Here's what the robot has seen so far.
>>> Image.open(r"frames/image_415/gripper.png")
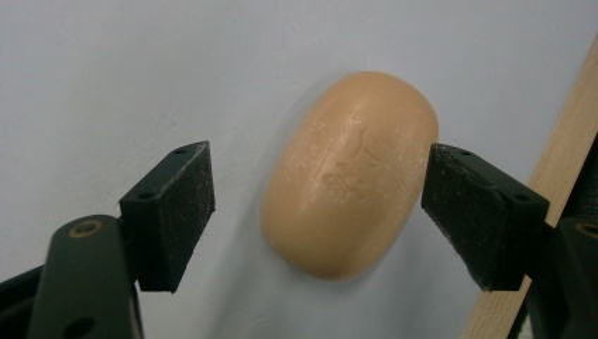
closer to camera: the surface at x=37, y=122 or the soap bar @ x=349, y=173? soap bar @ x=349, y=173
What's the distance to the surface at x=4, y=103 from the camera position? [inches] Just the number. 6.0
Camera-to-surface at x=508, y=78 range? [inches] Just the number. 6.0
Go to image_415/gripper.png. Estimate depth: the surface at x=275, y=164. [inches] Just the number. 5.8
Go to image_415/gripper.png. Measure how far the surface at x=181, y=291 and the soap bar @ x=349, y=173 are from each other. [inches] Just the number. 3.7
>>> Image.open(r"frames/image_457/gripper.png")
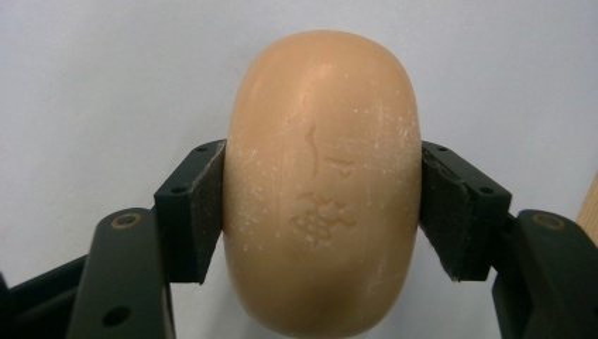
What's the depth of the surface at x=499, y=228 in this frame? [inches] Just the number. 2.9
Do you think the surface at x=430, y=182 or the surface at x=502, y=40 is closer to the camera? surface at x=430, y=182
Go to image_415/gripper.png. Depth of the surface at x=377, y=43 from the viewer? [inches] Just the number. 6.1
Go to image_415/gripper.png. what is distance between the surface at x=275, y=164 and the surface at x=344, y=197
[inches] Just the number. 1.6
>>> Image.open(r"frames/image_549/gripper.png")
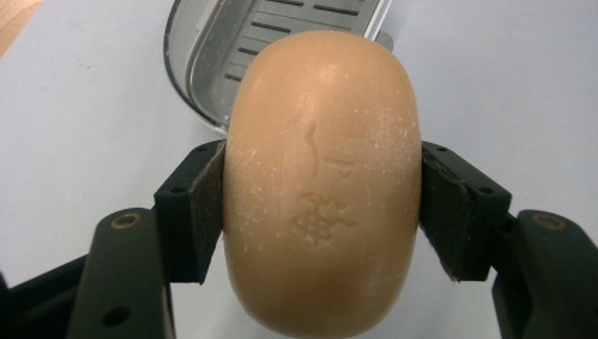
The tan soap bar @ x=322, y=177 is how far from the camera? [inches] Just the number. 3.1
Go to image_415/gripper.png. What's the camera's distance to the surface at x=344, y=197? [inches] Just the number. 4.8
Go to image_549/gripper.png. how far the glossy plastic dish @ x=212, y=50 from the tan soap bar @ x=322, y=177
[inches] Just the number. 4.7
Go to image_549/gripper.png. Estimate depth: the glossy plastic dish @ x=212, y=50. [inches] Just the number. 6.4
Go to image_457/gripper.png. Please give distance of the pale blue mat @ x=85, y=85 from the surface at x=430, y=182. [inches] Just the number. 6.1
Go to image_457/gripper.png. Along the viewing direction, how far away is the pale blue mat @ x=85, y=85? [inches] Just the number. 5.6
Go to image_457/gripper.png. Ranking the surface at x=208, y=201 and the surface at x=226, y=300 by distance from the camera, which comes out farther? surface at x=226, y=300
